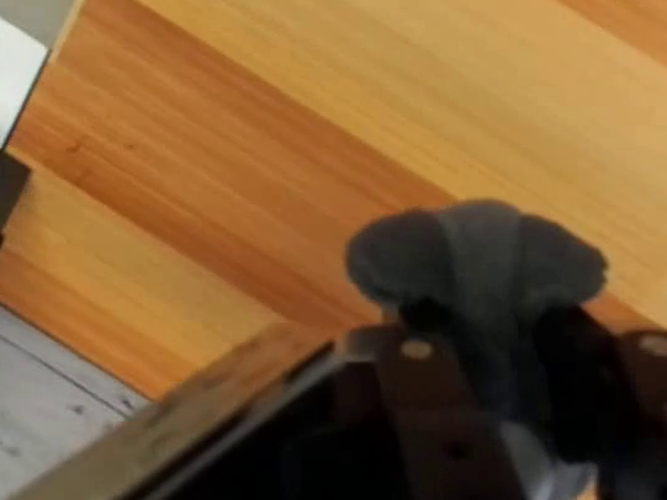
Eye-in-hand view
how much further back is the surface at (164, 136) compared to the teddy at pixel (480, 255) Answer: 11.0 centimetres.
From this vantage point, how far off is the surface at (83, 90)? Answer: 26.6 centimetres.
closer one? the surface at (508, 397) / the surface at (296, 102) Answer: The surface at (508, 397).
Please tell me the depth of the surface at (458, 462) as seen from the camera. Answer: 9.6 centimetres.
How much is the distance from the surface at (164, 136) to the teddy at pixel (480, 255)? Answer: 13.8 centimetres.
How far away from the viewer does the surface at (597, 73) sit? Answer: 24.2 centimetres.
